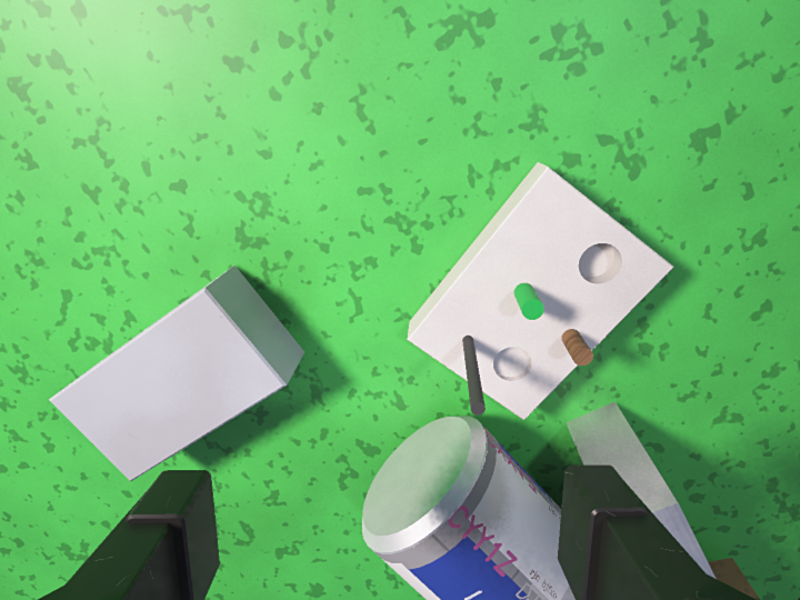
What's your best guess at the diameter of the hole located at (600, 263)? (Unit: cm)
1.6 cm

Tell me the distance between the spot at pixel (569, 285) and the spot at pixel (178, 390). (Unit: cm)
15.8 cm

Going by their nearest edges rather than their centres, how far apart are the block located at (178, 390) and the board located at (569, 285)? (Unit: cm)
4.9 cm

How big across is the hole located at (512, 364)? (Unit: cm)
1.5 cm

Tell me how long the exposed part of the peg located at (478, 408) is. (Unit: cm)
5.0 cm

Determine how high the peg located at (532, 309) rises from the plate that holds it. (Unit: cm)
1.9 cm

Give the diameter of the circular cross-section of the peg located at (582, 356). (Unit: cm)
0.7 cm

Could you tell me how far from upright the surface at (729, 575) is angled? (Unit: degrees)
0°

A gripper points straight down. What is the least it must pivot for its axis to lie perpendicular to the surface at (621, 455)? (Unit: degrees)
90°

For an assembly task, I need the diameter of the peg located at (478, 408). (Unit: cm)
0.5 cm

